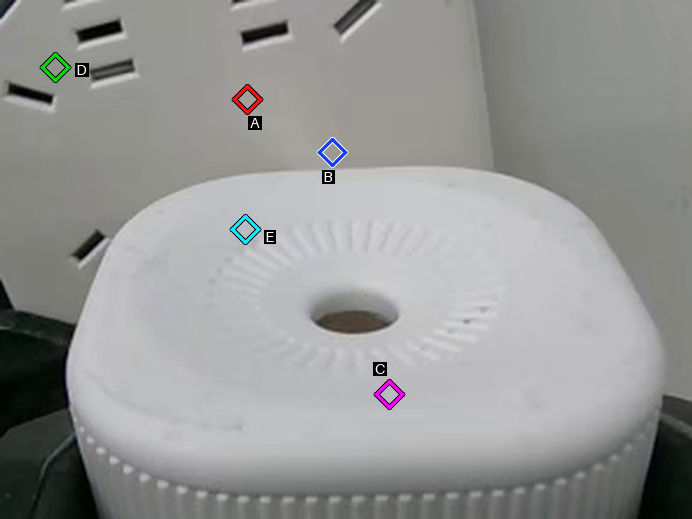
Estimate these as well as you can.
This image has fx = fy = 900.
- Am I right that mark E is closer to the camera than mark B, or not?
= Yep.
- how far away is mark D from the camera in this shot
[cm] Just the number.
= 13.0
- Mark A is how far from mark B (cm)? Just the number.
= 1.6
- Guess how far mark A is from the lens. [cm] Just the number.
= 13.5
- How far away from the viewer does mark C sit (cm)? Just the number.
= 7.5
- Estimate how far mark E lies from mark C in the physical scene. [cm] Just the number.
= 3.5
